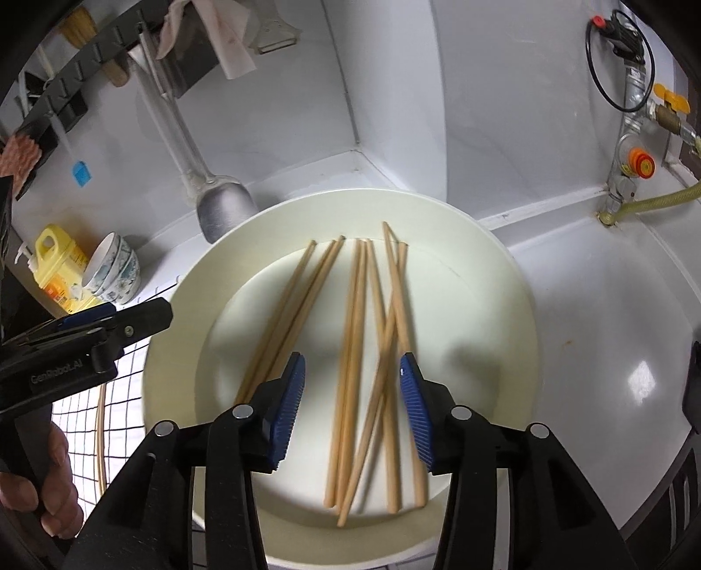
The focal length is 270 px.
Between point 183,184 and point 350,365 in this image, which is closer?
point 350,365

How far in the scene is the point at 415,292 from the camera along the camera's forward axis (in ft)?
0.731

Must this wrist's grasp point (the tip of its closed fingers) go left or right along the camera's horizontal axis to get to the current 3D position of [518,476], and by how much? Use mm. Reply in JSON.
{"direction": "right", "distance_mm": 47}

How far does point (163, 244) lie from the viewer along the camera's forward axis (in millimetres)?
406

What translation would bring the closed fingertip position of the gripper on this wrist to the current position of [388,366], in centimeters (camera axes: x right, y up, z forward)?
(2.6, -1.2, 6.0)

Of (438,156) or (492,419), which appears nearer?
(492,419)

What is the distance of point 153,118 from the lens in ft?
0.810

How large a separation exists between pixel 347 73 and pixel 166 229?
0.396 m

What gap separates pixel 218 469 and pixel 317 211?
242 millimetres

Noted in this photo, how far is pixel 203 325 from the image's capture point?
0.238 meters

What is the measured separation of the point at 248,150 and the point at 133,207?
0.768 ft

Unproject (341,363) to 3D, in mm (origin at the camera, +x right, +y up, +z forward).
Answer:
(-8, -48, 198)

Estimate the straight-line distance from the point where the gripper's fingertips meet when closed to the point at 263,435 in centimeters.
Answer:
6.6

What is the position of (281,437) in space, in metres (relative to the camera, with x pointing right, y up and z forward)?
(-0.022, -0.043, 0.074)

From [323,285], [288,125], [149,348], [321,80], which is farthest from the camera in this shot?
[288,125]

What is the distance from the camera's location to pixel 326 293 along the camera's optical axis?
0.242 m

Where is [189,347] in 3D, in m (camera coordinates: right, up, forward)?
(-0.153, -0.045, 0.219)

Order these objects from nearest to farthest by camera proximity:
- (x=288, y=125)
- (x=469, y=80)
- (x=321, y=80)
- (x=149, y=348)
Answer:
1. (x=469, y=80)
2. (x=149, y=348)
3. (x=321, y=80)
4. (x=288, y=125)

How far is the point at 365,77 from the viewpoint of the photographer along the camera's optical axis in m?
0.241

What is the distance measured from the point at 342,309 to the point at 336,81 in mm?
346

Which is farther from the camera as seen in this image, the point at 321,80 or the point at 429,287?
the point at 321,80

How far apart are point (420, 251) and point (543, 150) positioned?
17.2 cm

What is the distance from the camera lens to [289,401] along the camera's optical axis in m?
0.090

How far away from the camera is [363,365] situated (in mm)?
196

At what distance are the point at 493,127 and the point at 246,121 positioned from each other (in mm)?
338

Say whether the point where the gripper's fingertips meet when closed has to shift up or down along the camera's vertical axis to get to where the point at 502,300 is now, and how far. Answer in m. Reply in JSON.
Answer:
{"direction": "up", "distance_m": 0.035}

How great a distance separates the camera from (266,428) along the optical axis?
0.071 m
